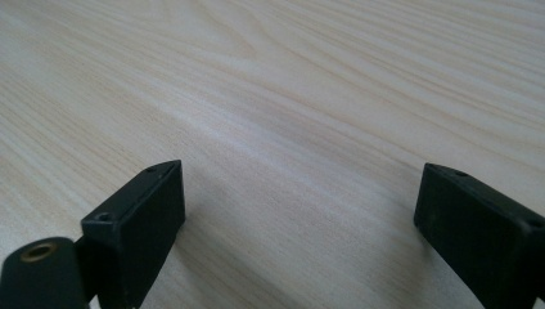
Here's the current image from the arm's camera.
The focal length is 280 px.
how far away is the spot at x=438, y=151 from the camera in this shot 115 mm
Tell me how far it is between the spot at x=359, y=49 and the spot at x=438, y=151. 64 mm
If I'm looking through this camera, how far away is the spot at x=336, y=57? 141 mm
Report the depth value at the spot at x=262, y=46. 143 mm
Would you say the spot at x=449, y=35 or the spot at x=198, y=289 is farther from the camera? the spot at x=449, y=35
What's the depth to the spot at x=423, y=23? 153 mm
